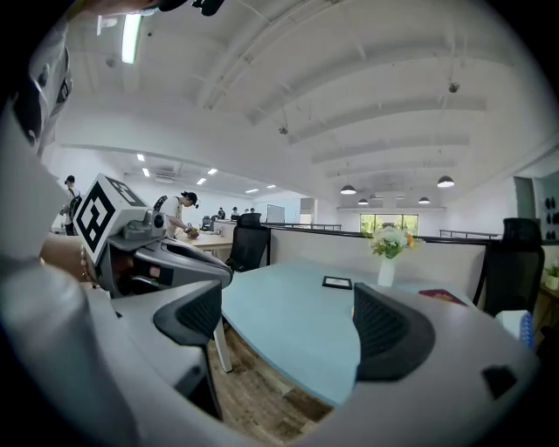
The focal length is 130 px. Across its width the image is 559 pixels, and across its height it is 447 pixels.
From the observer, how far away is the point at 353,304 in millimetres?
450

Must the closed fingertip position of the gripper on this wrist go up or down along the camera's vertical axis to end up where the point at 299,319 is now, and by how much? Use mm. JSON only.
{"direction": "down", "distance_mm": 276}

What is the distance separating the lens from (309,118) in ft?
8.82

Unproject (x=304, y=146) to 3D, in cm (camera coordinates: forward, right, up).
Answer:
(403.1, 68.3, 247.8)

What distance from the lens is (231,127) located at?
8.562ft

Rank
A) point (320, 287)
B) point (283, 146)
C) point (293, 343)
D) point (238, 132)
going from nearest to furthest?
point (293, 343)
point (320, 287)
point (238, 132)
point (283, 146)

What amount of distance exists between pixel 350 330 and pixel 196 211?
6.46m

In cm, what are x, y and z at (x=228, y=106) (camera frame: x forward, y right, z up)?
(226.5, -123.4, 255.6)

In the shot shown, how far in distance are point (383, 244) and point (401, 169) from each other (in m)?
5.34

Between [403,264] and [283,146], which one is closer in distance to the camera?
[403,264]

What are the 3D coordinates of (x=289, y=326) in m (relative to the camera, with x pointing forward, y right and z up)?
(0.345, 0.018, -0.326)

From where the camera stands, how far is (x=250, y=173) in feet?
10.77

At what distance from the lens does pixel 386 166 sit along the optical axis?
13.041 feet

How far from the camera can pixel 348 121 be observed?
2.60 metres

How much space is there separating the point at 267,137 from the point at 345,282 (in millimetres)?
3943

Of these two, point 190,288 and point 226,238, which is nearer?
point 190,288

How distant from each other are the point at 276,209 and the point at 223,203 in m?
2.57

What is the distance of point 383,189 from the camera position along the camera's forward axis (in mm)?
5103

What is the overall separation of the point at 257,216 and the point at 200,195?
17.898 ft

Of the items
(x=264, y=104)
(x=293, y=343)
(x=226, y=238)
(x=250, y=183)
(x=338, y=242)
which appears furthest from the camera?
(x=250, y=183)

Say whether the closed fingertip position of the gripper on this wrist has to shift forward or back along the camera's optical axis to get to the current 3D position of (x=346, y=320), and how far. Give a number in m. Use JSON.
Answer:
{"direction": "forward", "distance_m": 0.252}

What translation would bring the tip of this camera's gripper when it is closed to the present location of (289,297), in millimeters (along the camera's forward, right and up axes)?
(413, 31, -275)

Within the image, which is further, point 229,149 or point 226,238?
point 229,149

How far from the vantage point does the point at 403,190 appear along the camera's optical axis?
14.799 feet

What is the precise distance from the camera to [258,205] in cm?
601.3

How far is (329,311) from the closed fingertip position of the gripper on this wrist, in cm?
45.6

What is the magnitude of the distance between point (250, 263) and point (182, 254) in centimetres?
120.0
